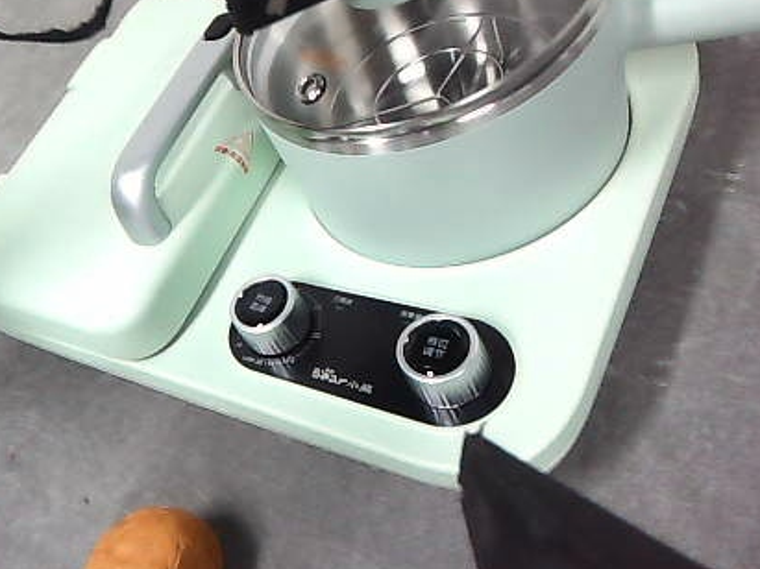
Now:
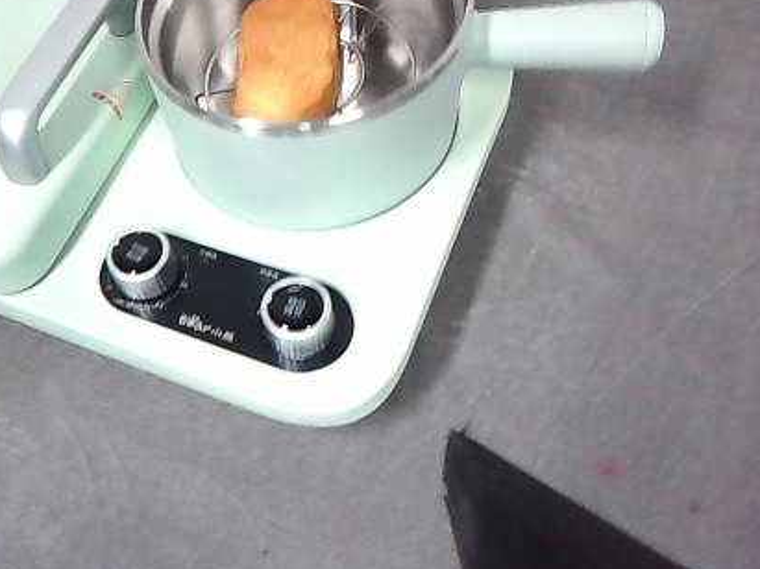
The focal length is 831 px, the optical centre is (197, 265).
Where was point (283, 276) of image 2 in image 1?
[425, 314]
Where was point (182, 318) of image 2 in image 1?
[314, 372]
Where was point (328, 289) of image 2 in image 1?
[473, 322]
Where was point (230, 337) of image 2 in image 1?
[368, 388]
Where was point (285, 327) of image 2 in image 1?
[430, 373]
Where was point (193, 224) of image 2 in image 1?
[325, 270]
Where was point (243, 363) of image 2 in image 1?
[385, 418]
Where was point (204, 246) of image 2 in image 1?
[337, 291]
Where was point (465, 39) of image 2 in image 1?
[613, 8]
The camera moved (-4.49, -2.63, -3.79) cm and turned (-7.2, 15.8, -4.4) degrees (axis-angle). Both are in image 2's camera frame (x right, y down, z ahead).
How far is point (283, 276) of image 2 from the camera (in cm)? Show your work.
Match in image 1: (425, 314)
Lens distortion: small
Without the rotation = (425, 314) rotated by (7.2, -15.8, 4.4) degrees = (190, 217)
Shift in x = 190 - 283 = -93 px
Pixels from centre = 190 - 197 = -7 px
Depth = (focal length * move right - pixels from centre * move ahead) / shift = (831 * (-4.49) - (-7) * (-3.79)) / (-93) = (-3731.19 - 26.53) / (-93) = -3757.72 / (-93) = 40.4 cm
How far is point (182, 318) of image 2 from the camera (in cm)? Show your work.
Match in image 1: (314, 372)
Lens distortion: small
Without the rotation = (314, 372) rotated by (7.2, -15.8, 4.4) degrees = (79, 266)
Shift in x = 79 - 182 = -103 px
Pixels from centre = 79 - 197 = -118 px
Depth = (focal length * move right - pixels from centre * move ahead) / shift = (831 * (-4.49) - (-118) * (-3.79)) / (-103) = (-3731.19 - 447.22) / (-103) = -4178.41 / (-103) = 40.6 cm
